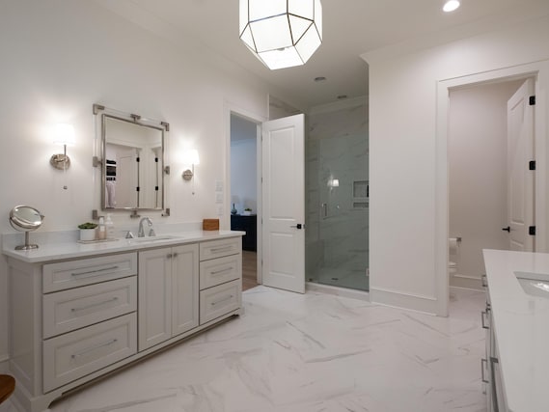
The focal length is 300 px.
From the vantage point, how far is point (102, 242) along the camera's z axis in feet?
7.08

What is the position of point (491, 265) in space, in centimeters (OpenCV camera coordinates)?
(106, 29, 144)

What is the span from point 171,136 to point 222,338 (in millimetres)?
1917

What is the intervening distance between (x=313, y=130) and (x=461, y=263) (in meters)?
3.06

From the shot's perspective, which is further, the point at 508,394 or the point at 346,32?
the point at 346,32

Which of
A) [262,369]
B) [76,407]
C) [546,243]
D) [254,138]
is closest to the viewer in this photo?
[76,407]

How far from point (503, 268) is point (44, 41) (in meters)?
3.09

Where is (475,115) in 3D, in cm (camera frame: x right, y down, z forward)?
(260, -118, 384)

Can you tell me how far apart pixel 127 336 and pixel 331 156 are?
389 centimetres

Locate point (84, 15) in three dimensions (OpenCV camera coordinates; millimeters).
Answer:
(-1441, -1442, 2273)

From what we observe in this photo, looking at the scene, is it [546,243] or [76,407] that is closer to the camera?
[76,407]

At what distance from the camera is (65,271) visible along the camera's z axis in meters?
1.71

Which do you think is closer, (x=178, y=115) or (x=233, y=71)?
(x=178, y=115)

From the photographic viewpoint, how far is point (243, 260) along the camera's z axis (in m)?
6.03

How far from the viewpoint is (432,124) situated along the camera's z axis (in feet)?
9.77

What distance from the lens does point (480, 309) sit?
3158 millimetres

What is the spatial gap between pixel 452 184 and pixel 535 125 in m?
1.43

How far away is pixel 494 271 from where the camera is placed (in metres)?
1.32

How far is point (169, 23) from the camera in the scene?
9.18 feet

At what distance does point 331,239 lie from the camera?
4.91 m

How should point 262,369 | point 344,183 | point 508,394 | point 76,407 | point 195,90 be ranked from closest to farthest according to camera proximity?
point 508,394 < point 76,407 < point 262,369 < point 195,90 < point 344,183

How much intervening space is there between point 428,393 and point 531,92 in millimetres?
2757

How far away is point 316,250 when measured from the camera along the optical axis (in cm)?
482
